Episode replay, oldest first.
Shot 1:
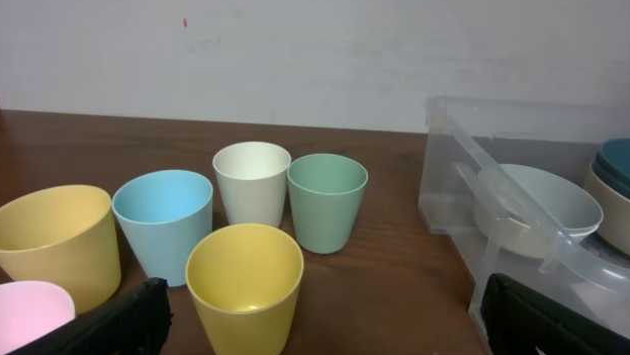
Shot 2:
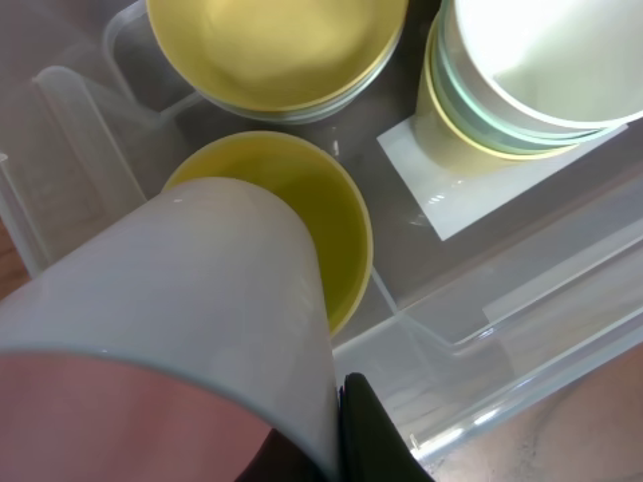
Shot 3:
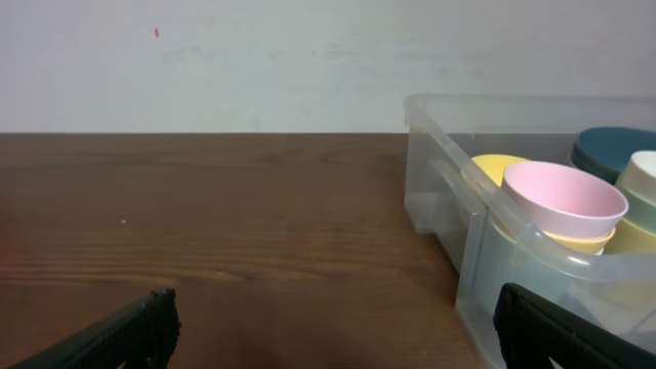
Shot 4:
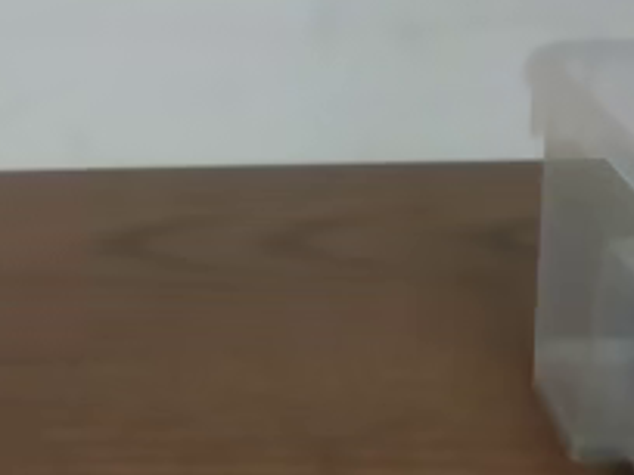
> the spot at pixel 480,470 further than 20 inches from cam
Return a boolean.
false
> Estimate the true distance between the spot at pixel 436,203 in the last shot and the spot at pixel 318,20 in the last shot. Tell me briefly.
Approximately 4.9 inches.
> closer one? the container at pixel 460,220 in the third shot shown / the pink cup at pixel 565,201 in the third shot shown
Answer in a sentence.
That's the pink cup.
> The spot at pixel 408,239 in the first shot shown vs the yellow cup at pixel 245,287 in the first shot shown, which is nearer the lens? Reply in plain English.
Looks like the yellow cup at pixel 245,287 in the first shot shown.
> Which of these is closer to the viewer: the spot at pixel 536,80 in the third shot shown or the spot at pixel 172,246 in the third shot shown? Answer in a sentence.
Pretty sure it's the spot at pixel 172,246 in the third shot shown.
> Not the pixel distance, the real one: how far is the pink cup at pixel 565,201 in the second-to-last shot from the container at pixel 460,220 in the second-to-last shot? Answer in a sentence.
My estimate is 3.0 inches.
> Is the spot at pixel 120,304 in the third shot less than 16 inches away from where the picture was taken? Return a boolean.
true
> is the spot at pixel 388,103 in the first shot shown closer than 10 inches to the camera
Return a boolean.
false
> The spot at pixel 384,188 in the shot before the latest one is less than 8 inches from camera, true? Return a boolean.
false
